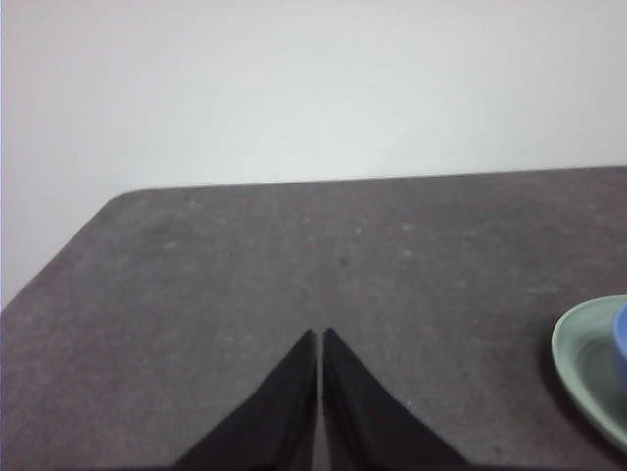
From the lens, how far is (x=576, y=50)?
0.68 metres

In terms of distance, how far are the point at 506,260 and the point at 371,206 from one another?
21.3 cm

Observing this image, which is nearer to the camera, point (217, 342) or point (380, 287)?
point (217, 342)

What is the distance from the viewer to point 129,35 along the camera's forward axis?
25.20 inches

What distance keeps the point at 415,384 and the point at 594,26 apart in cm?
63.3

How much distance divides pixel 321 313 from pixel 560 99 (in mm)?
558

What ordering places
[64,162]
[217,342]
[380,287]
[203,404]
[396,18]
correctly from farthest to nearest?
[64,162] → [396,18] → [380,287] → [217,342] → [203,404]

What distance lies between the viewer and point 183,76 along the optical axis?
26.24 inches

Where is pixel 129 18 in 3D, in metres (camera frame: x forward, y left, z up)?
(0.631, 0.269, 0.307)

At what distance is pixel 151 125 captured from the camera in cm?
69.0

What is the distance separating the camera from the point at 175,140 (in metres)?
0.70

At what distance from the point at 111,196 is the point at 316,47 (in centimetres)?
40.4

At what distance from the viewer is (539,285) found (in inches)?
17.86

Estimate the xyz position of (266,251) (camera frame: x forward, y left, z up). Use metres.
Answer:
(0.532, 0.065, -0.019)

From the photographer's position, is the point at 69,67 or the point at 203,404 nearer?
the point at 203,404

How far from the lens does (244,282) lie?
18.56 inches

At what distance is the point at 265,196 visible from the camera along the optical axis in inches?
27.58

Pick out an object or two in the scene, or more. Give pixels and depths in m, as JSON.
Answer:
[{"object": "green plate", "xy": [582, 359], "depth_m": 0.338}]
